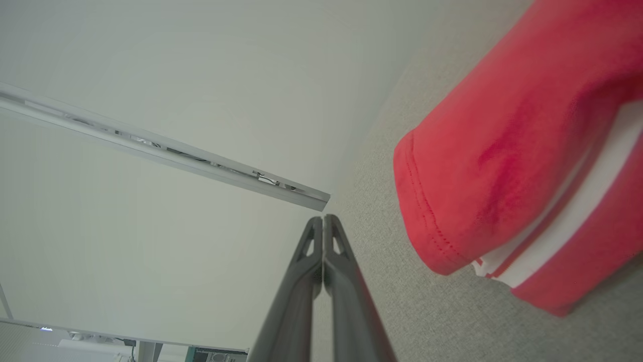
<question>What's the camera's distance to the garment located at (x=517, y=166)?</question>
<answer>Approx. 4.2 inches</answer>
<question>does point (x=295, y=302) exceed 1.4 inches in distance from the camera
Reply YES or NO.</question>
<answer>YES</answer>
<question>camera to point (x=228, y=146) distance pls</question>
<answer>Approx. 27.9 inches</answer>
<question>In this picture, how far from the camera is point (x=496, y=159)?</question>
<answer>Approx. 4.4 inches</answer>
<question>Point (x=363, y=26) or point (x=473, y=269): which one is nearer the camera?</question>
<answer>Point (x=473, y=269)</answer>
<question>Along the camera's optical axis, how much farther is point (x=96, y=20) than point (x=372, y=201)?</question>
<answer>Approx. 8.0 inches</answer>
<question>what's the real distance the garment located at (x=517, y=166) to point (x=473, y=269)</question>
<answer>Approx. 3.7 inches</answer>
